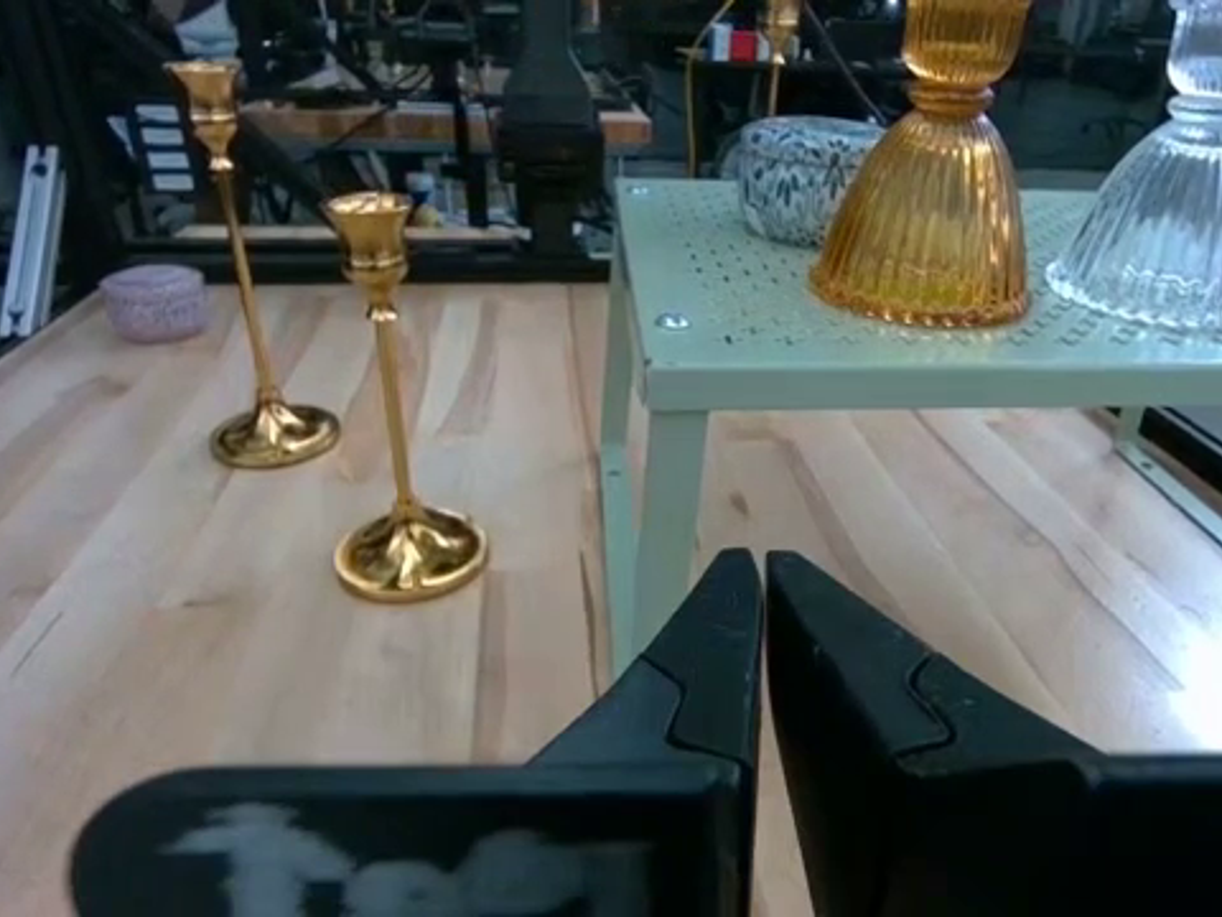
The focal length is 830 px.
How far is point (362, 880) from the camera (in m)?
0.034
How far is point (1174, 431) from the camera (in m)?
0.508
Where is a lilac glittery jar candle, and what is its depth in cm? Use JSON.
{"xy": [156, 301], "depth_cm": 55.7}
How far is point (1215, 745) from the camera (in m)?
0.305
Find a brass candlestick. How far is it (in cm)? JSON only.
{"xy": [281, 434], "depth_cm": 44.8}
